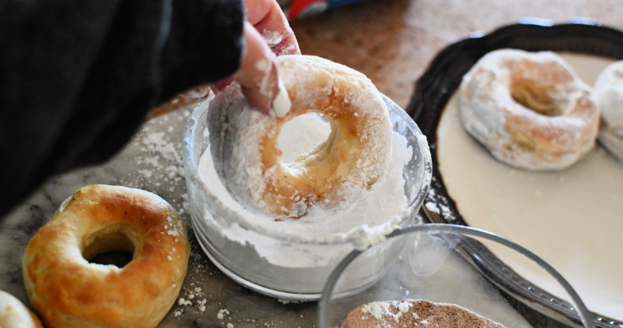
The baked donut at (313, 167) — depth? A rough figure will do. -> approximately 16 in
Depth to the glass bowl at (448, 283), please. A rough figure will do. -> approximately 17 in
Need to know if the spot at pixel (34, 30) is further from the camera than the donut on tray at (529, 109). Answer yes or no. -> no
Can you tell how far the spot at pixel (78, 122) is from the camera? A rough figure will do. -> approximately 12 in
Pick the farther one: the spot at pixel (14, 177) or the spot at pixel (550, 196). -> the spot at pixel (550, 196)
